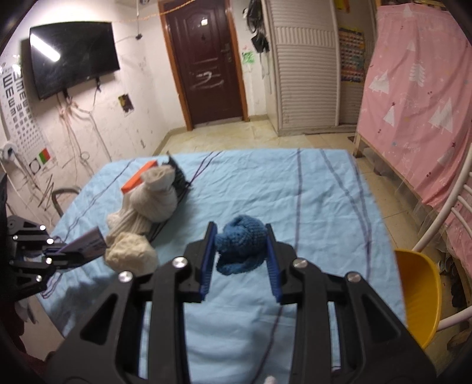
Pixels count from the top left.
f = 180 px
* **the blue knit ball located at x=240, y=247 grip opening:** 0.031 metres
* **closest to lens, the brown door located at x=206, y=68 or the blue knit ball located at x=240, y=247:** the blue knit ball
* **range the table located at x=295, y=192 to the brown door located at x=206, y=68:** 2.451 metres
